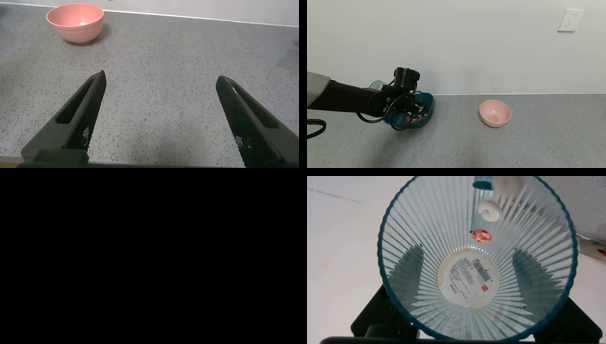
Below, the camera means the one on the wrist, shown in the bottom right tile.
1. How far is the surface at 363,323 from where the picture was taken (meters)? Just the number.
0.067
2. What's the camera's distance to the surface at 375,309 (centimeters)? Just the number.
7.1
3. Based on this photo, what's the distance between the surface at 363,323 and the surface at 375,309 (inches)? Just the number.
0.3
